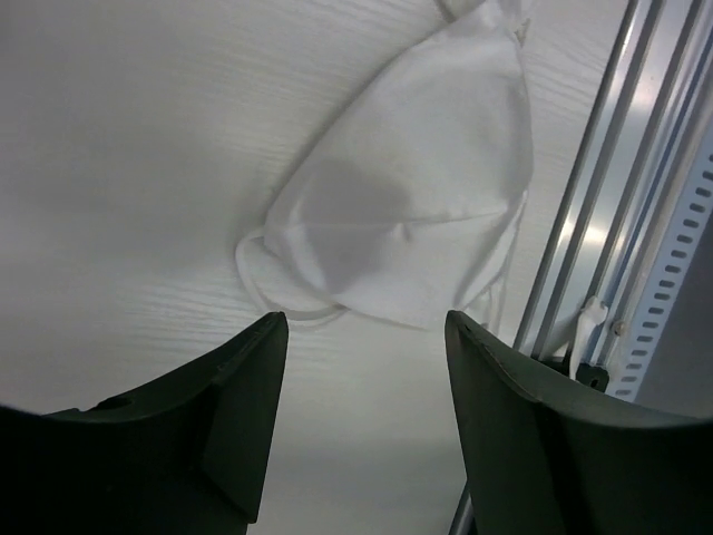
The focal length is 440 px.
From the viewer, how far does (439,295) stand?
23.8 centimetres

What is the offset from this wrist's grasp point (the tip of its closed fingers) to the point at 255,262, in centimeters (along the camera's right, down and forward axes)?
(-4.9, -2.2, 4.6)

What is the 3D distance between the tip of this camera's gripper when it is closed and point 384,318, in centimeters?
8.1

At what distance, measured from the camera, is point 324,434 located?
0.237m

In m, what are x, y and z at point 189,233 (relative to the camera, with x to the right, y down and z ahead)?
(-0.072, -0.014, 0.181)

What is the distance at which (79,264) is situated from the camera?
16.9 centimetres

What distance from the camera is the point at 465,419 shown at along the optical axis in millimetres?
123

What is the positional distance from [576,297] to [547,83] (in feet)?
0.437

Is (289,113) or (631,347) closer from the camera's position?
(289,113)

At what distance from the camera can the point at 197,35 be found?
161 mm

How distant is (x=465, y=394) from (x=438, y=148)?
130 millimetres

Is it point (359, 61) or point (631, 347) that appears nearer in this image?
point (359, 61)

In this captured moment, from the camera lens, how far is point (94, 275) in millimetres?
172

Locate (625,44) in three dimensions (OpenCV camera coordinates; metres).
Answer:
(0.144, -0.123, 0.235)

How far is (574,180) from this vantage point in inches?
9.88

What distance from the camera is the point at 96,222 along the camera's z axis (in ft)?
0.548

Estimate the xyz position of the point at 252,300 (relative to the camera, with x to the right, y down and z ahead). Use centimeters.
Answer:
(-5.0, 1.5, 19.9)

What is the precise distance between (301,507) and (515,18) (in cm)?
28.1

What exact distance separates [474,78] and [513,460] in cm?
18.1

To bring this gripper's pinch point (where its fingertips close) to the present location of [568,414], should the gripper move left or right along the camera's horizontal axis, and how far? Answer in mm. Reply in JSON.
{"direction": "right", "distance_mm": 30}

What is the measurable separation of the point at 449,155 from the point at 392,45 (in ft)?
0.189

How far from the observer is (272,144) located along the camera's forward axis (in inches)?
7.20

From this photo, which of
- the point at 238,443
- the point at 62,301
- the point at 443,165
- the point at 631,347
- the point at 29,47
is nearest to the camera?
the point at 238,443

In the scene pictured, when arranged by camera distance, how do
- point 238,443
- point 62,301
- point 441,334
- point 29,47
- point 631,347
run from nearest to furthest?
point 238,443
point 29,47
point 62,301
point 441,334
point 631,347

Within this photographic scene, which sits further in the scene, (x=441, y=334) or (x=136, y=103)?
(x=441, y=334)

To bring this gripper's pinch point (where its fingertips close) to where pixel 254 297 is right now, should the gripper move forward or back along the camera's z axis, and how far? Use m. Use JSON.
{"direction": "forward", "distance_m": 0.050}

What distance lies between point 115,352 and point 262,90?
0.413ft
